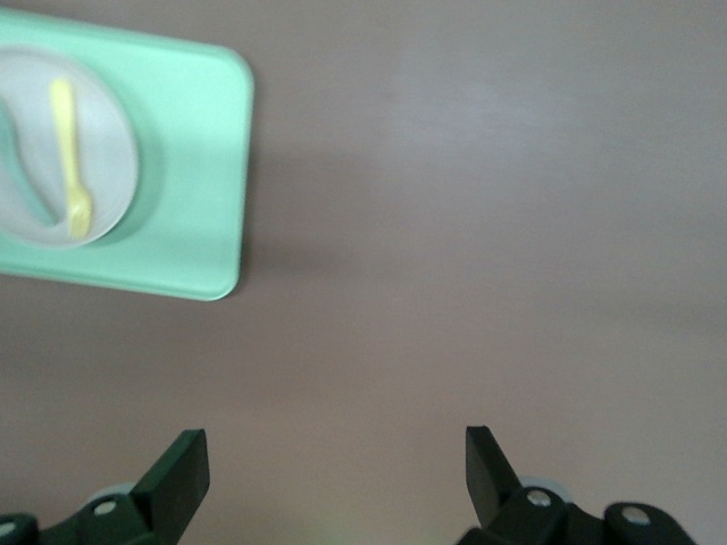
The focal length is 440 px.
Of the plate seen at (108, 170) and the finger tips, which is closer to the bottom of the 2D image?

The finger tips are nearer the bottom of the 2D image than the plate seen at (108, 170).

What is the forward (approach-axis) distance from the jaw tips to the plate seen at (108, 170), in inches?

12.8 in ahead.

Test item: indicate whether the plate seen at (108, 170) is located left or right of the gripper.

Looks like left.

